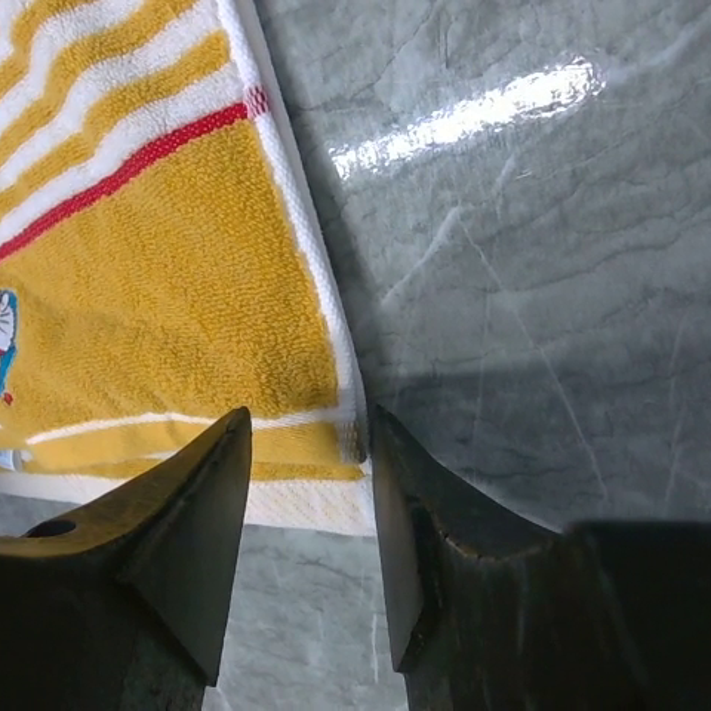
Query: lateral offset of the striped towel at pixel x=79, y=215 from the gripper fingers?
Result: 7.6 centimetres to the left.
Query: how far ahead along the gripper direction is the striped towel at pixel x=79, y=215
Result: About 7.2 centimetres.
